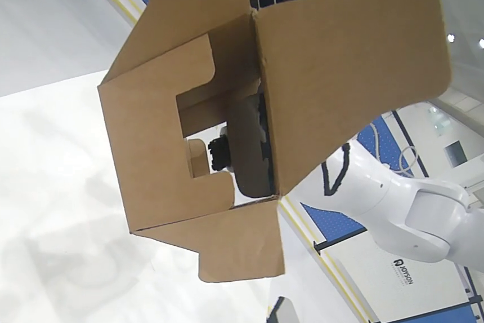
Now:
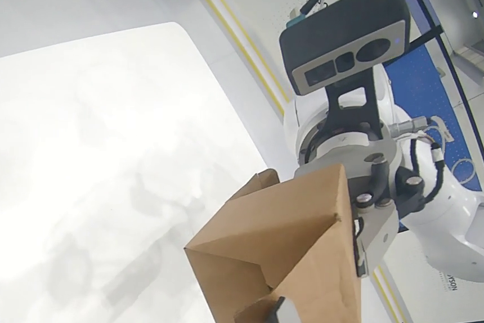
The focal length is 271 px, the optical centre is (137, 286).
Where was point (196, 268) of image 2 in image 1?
moved
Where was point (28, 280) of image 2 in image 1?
out of view
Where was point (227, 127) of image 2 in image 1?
hidden
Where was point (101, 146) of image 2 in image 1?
[52, 189]
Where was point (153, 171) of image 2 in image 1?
[107, 207]
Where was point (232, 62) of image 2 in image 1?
hidden
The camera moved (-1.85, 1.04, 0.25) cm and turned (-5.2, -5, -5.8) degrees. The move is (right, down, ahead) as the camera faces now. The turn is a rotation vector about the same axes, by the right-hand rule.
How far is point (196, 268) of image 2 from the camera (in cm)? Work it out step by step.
In image 1: it moved, so can't triangulate
Depth by eye ≈ 17.0 cm
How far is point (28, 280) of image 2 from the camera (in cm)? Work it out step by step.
In image 1: out of view, so can't triangulate
Depth by eye ≈ 24.0 cm
